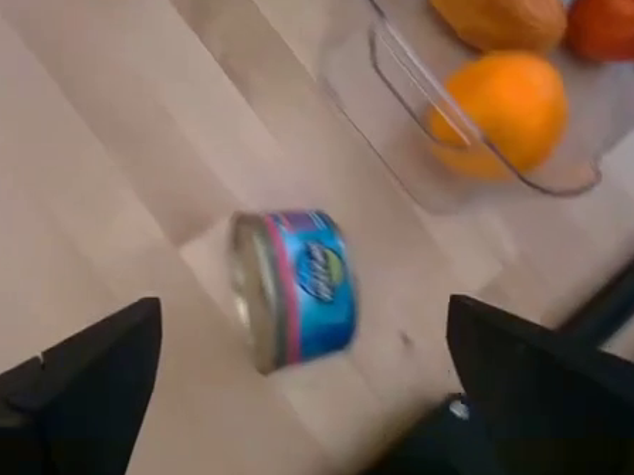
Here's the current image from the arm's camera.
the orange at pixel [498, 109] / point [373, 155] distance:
7.8cm.
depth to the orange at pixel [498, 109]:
27.6cm.
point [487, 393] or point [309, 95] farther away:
Point [309, 95].
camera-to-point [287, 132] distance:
30.3cm.
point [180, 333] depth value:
26.8cm.
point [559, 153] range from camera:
34.8cm.
